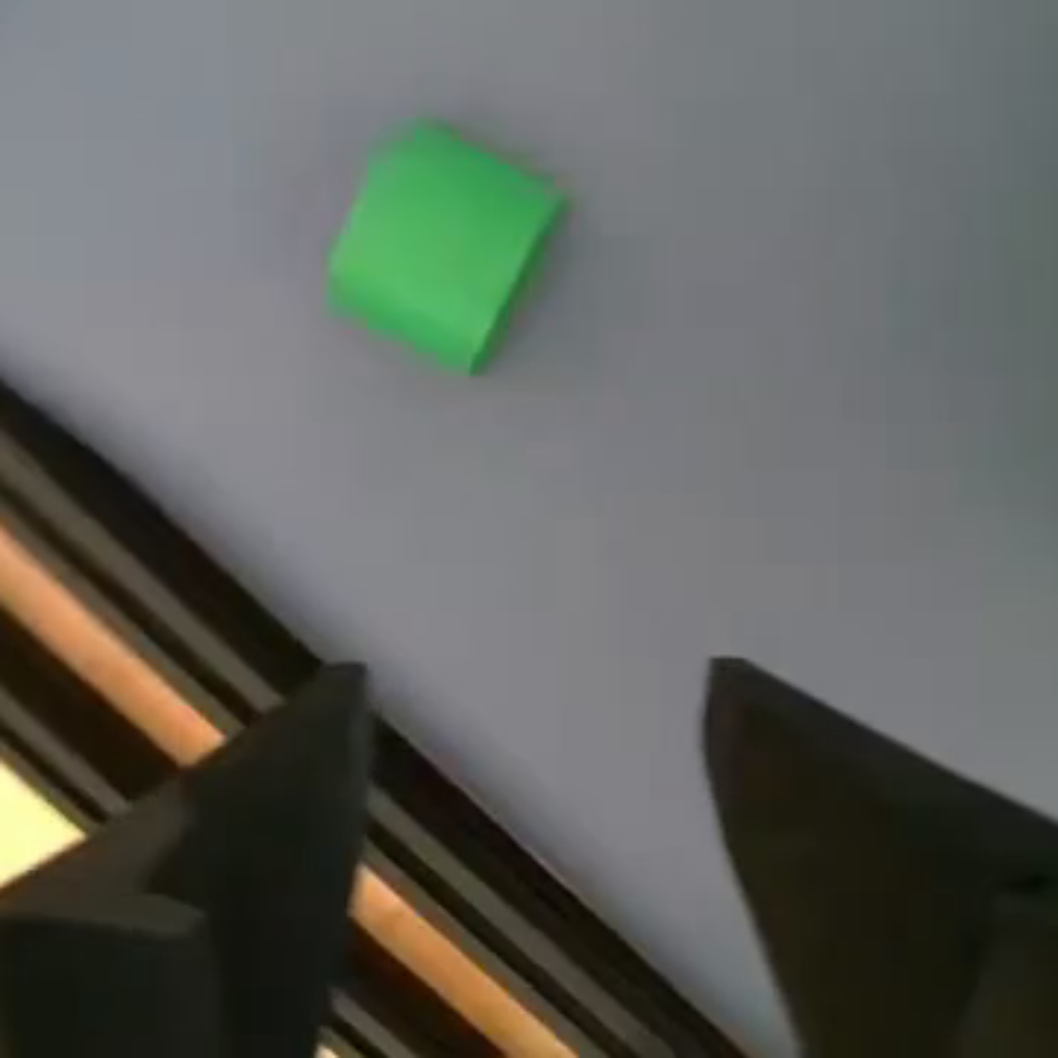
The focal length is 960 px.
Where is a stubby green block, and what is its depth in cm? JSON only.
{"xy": [448, 242], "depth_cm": 17.0}
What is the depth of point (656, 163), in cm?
17.3
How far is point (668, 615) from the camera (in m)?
0.205
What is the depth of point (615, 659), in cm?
21.2
